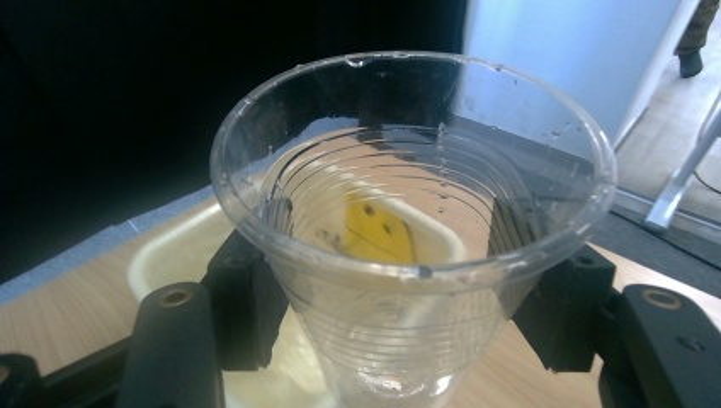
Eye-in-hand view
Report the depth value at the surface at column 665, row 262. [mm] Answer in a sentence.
The camera is separated from the surface at column 665, row 262 by 1266 millimeters.
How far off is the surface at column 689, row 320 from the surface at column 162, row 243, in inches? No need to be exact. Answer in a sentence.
Taking depth into account, the surface at column 162, row 243 and the surface at column 689, row 320 are 10 inches apart.
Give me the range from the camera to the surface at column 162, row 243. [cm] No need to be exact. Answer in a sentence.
From the lens, the surface at column 162, row 243 is about 23 centimeters away.
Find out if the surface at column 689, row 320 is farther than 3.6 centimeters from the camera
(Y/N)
Y
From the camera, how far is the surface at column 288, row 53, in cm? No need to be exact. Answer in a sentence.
The z-distance from the camera to the surface at column 288, row 53 is 125 centimeters.
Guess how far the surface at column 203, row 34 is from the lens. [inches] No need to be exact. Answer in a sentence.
The camera sees the surface at column 203, row 34 at a depth of 41 inches.
